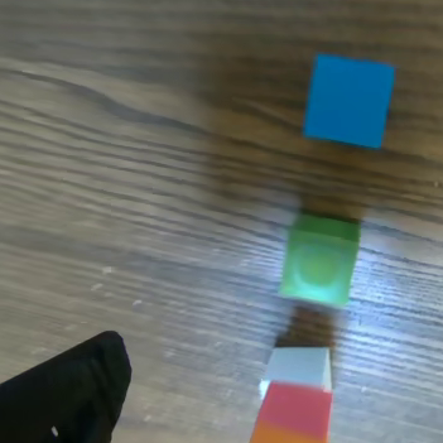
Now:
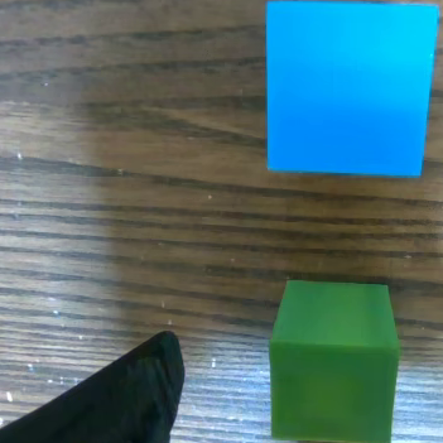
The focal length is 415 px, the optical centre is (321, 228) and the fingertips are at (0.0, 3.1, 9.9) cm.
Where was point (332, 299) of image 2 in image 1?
[325, 223]
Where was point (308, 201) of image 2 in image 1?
[320, 165]
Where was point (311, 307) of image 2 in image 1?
[312, 224]
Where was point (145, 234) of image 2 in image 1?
[220, 171]
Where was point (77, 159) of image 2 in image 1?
[190, 122]
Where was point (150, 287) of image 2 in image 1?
[216, 207]
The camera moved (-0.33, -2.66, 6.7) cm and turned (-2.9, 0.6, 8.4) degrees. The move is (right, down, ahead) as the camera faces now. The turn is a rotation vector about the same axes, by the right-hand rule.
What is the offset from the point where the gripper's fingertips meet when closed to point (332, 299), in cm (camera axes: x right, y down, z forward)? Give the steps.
In image 1: (325, 223)
Lens distortion: small
Without the rotation = (325, 223) rotated by (2.9, -0.6, -8.4) degrees = (318, 202)
Parallax in y = 202 - 299 = -97 px
Pixels from centre = 202 - 228 = -26 px
Depth = (focal length * move down - pixels from centre * move ahead) / parallax = (415 * (-2.66) - (-26) * 6.7) / (-97) = (-1103.9 - (-174.2)) / (-97) = -929.7 / (-97) = 9.6 cm
Right of the camera = (x - centre x) * depth / focal length = (332 - 321) * 9.6 / 415 = 0.3 cm
Down from the camera = (y - centre y) * depth / focal length = (299 - 228) * 9.6 / 415 = 1.6 cm
Offset = (right, down, depth) - fingertips = (0.3, 1.6, 9.6) - (0.0, 3.1, 9.9) = (0.3, -1.5, -0.3) cm
Would the fingertips close on that exact spot? maybe
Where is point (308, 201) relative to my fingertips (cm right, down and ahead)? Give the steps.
In image 1: (320, 165)
Lens distortion: small
Without the rotation = (320, 165) rotated by (2.9, -0.6, -8.4) degrees = (305, 145)
Parallax in y = 145 - 201 = -56 px
Pixels from centre = 145 - 228 = -83 px
Depth = (focal length * move down - pixels from centre * move ahead) / parallax = (415 * (-2.66) - (-83) * 6.7) / (-56) = (-1103.9 - (-556.1)) / (-56) = -547.8 / (-56) = 9.8 cm
Right of the camera = (x - centre x) * depth / focal length = (308 - 321) * 9.8 / 415 = -0.3 cm
Down from the camera = (y - centre y) * depth / focal length = (201 - 228) * 9.8 / 415 = -0.6 cm
Offset = (right, down, depth) - fingertips = (-0.3, -0.6, 9.8) - (0.0, 3.1, 9.9) = (-0.3, -3.7, -0.1) cm
Would the fingertips close on that exact spot? no
